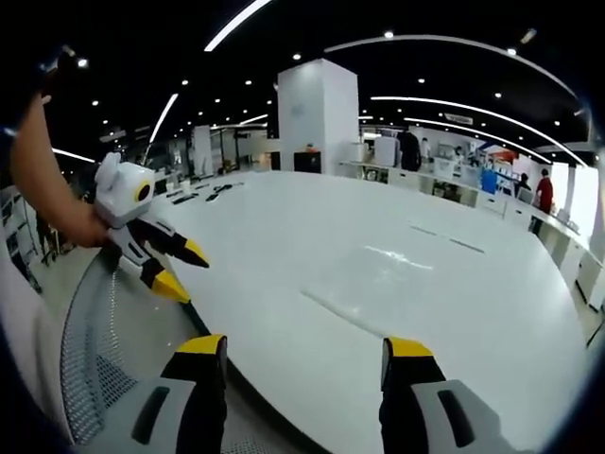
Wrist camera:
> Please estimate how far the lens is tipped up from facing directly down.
67°.
